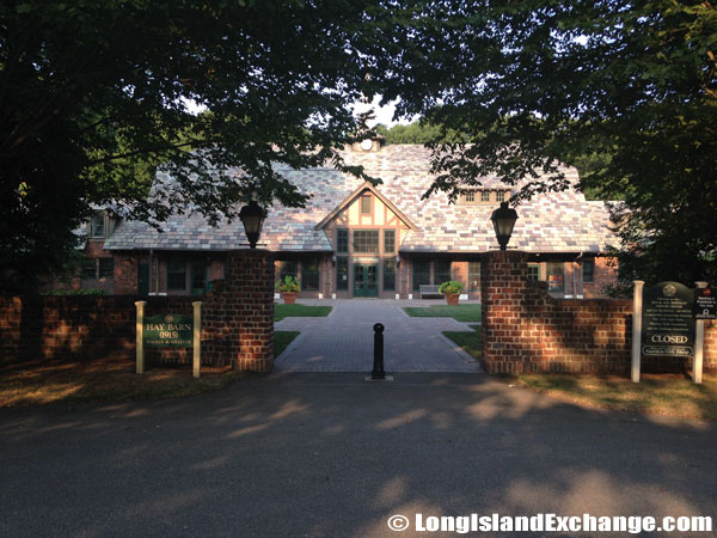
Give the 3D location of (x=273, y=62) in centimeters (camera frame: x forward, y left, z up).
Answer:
(713, 132, 317)

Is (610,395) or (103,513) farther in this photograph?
(610,395)

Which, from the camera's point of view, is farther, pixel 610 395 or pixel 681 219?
pixel 681 219

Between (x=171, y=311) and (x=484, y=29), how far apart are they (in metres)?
8.30

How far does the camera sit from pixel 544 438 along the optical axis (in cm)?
540

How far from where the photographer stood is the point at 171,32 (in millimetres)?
5887

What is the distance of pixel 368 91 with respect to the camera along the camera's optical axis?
783 cm

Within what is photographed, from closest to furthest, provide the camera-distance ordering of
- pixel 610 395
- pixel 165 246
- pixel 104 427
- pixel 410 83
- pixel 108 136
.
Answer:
pixel 104 427 → pixel 610 395 → pixel 410 83 → pixel 108 136 → pixel 165 246

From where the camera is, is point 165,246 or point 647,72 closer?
point 647,72

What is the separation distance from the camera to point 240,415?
20.5 ft

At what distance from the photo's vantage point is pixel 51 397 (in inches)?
270

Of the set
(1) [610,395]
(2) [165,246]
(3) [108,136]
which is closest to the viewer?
(1) [610,395]

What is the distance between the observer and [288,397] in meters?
7.14

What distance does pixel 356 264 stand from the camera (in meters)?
30.4

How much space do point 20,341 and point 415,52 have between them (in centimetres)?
952

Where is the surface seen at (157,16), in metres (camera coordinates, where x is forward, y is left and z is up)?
(5.84, 2.54, 3.19)

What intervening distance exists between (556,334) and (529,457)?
14.9 feet

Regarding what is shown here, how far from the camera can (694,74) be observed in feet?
25.1

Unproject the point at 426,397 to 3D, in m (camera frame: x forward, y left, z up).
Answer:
(7.18, -1.05, -1.99)

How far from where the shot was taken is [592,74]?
717cm

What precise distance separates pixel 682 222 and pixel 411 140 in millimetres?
54221

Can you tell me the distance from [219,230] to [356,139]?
22.7 metres

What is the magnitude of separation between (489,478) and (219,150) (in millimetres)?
7995
